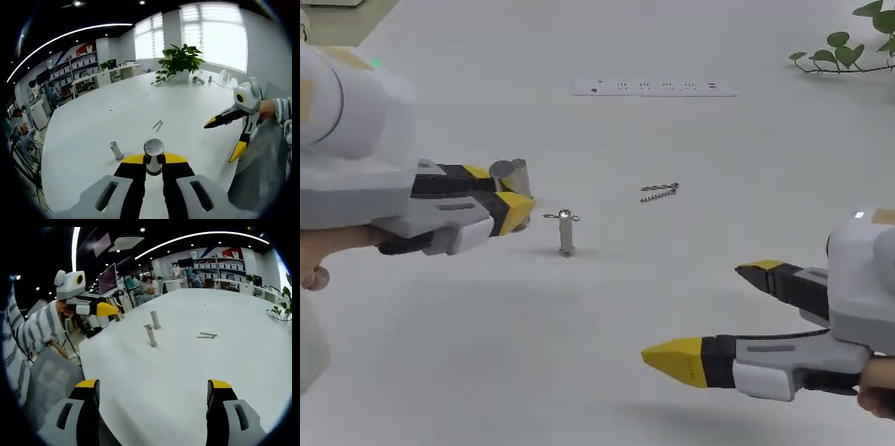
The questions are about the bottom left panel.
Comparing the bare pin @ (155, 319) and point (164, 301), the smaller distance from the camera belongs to the bare pin @ (155, 319).
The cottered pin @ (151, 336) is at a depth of 24.9 centimetres.
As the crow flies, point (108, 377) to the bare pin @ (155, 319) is 23.2 centimetres.
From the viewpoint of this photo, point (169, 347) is 24.7 centimetres away.
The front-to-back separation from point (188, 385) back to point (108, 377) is 6.1 centimetres.
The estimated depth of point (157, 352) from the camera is 24.5 centimetres.
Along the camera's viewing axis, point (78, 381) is 20.7 centimetres out.
